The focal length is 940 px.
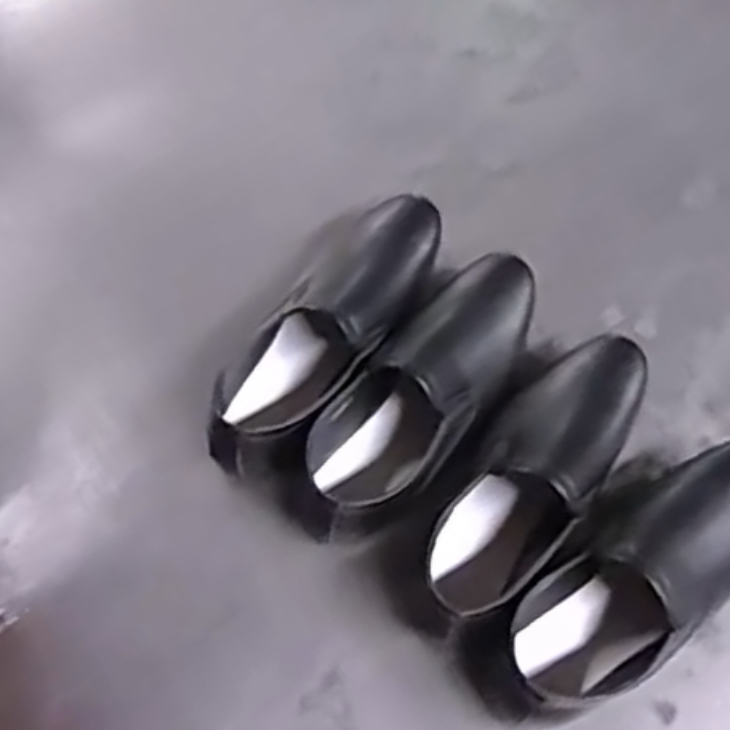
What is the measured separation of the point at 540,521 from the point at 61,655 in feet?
1.254

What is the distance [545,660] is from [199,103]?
2.022 ft

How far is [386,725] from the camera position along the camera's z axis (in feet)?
2.153

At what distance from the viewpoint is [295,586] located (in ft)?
2.298

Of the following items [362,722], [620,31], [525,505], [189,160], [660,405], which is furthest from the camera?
[620,31]

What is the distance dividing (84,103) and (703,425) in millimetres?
651

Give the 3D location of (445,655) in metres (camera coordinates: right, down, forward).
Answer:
(0.059, 0.215, 0.686)

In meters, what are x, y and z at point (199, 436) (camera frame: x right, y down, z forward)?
(-0.137, 0.059, 0.758)

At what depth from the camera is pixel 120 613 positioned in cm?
68.6

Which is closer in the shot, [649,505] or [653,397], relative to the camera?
[649,505]

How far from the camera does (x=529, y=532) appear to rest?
0.742 meters

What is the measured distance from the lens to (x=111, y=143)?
92.0cm

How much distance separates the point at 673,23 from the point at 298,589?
2.310 ft

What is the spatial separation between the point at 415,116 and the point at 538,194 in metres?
0.152

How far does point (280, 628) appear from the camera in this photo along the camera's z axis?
68.4cm

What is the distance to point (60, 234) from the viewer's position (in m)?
0.872

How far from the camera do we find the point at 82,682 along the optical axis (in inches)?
26.01

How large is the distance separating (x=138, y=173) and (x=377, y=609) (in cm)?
48.5

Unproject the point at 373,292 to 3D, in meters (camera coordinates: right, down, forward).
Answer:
(0.006, -0.058, 0.774)

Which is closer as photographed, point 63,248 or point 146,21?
point 63,248

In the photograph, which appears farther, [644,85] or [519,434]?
[644,85]

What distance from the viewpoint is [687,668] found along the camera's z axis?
2.309 ft

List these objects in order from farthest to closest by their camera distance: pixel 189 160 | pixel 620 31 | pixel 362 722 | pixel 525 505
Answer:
pixel 620 31, pixel 189 160, pixel 525 505, pixel 362 722
